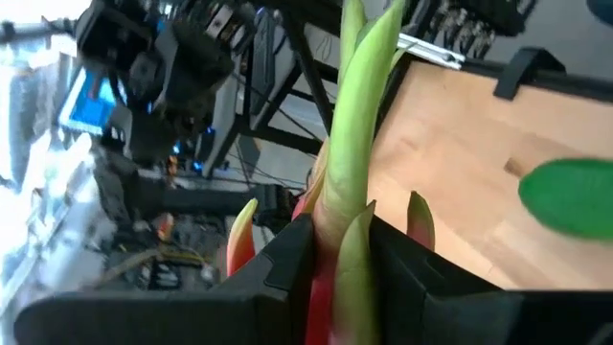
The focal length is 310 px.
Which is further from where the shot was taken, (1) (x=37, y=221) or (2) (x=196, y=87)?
(1) (x=37, y=221)

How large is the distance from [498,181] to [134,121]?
373 mm

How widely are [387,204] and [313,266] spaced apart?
16.95 inches

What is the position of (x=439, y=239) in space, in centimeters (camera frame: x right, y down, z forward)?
(16.8, 8.2, 39.9)

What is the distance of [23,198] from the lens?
408.4 cm

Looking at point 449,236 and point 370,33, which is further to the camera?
point 449,236

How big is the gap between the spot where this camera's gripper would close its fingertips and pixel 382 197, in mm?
423

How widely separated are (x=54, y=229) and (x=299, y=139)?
4.68m

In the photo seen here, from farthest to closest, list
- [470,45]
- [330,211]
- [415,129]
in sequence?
[470,45] → [415,129] → [330,211]

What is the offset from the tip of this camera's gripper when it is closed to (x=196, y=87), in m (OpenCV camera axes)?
(-0.094, -0.085, 0.122)

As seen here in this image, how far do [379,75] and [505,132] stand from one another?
331mm

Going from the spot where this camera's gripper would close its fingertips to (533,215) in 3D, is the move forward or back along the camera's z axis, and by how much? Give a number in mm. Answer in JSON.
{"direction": "forward", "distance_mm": 156}

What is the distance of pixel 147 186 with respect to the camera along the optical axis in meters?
0.52

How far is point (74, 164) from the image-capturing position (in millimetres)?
4470

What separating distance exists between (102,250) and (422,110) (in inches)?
201.41

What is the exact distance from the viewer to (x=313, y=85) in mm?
494

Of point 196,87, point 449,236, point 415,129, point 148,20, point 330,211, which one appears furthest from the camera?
point 415,129

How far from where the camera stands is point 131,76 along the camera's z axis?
10.74 inches

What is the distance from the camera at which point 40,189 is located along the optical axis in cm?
424.4

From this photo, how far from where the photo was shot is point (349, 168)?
0.09 m

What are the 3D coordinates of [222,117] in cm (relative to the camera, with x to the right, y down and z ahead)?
(-35.8, -24.1, 128.4)

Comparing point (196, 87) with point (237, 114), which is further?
point (237, 114)

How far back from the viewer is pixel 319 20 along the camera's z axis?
455 millimetres

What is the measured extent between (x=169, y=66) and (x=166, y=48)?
26mm

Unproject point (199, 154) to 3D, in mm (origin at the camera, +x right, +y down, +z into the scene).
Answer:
(-487, -92, 1380)

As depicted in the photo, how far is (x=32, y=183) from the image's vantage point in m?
4.15

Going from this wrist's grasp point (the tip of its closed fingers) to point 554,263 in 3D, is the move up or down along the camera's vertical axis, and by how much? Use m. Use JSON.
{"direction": "down", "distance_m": 0.062}
